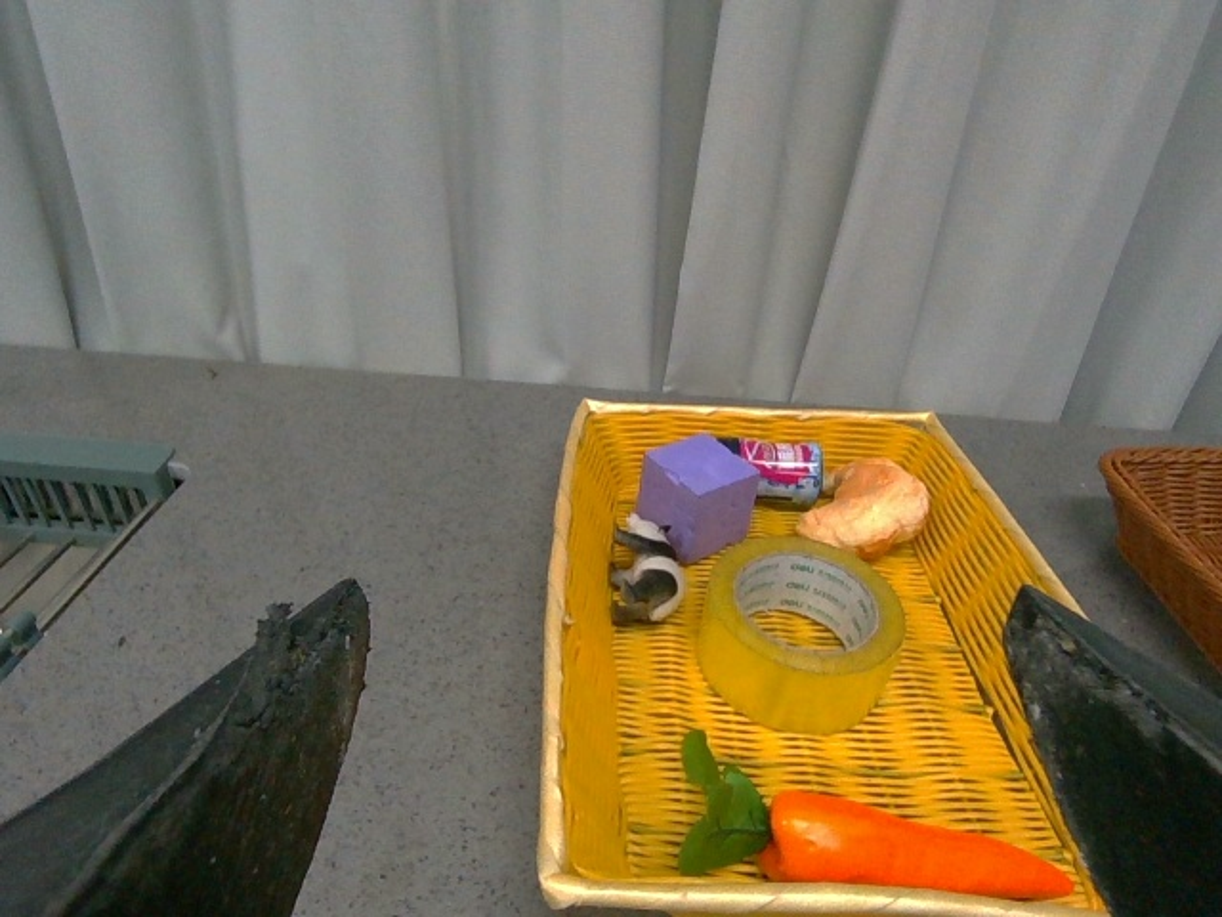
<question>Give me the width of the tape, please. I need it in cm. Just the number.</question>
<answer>10.3</answer>
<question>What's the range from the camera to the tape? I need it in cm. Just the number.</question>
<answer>39.6</answer>
